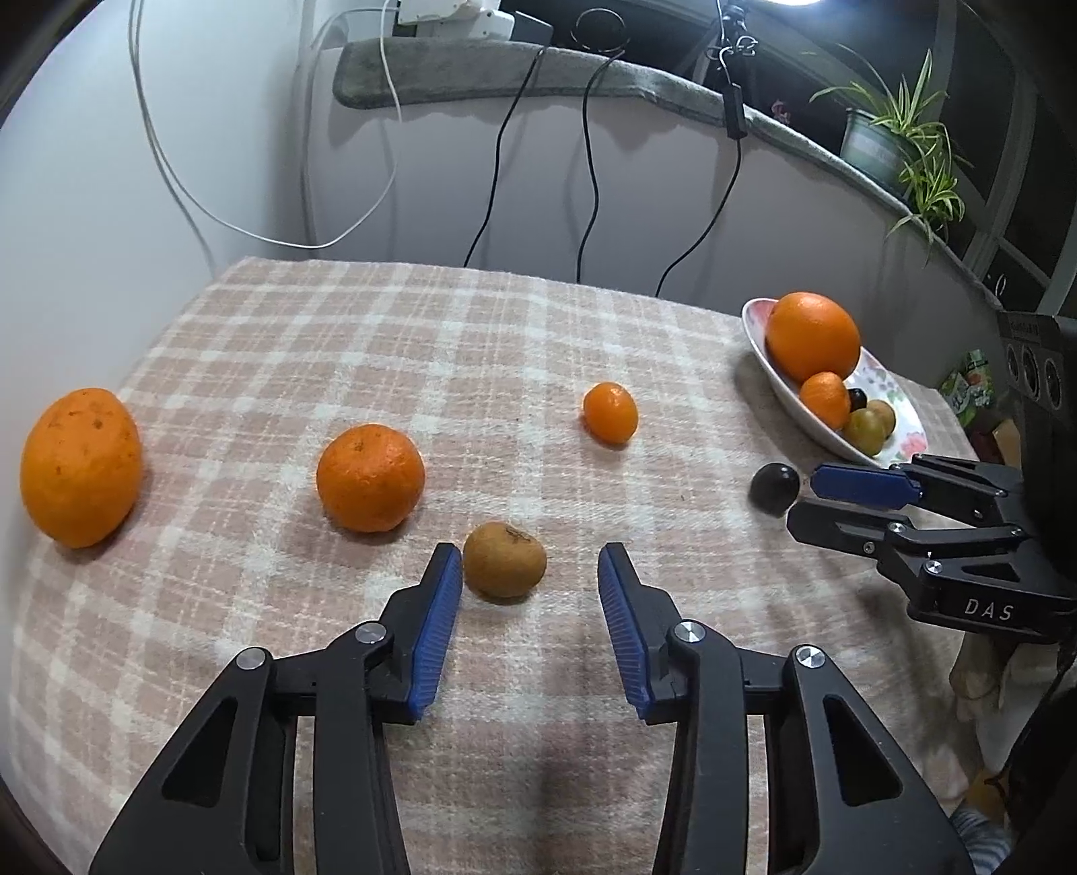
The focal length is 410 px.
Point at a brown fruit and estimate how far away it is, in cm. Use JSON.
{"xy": [503, 557], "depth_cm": 12.7}
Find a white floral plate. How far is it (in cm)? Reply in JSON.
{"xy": [873, 377], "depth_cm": 25.5}
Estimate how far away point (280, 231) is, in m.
0.344
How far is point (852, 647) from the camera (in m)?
0.131
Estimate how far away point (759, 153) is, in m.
0.327
